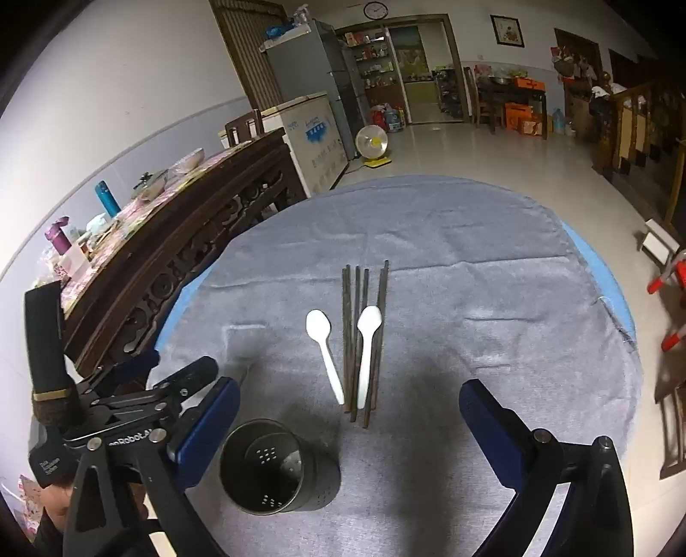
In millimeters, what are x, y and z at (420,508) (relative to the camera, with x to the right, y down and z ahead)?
(70, 199, 189)

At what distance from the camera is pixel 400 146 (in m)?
2.793

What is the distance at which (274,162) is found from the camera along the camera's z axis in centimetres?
87.8

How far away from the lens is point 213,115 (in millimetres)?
1533

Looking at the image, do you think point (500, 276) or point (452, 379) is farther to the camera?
point (500, 276)

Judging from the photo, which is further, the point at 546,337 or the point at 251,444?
the point at 546,337

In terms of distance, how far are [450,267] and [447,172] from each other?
207.9 centimetres

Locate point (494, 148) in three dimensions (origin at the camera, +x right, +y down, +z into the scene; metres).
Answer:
(1.647, -1.728, 2.258)

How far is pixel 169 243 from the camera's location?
0.539 m

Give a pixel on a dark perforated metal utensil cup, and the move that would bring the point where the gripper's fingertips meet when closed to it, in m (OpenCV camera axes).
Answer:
[275, 471], offset (-0.079, 0.145, 0.102)

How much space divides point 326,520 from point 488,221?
1.761 feet

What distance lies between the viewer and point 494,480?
0.606ft

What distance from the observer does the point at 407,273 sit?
405mm

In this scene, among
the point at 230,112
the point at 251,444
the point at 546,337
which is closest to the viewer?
the point at 251,444

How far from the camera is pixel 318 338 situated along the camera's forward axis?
0.354 meters

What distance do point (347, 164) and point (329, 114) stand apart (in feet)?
2.018

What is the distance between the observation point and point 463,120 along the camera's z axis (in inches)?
127.42

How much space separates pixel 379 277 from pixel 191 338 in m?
0.367
